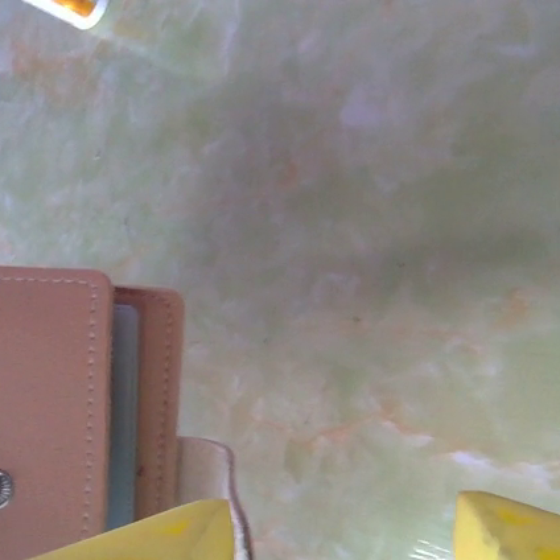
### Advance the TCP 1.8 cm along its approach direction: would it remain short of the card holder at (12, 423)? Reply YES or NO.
YES

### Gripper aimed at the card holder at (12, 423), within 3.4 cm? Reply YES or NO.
NO

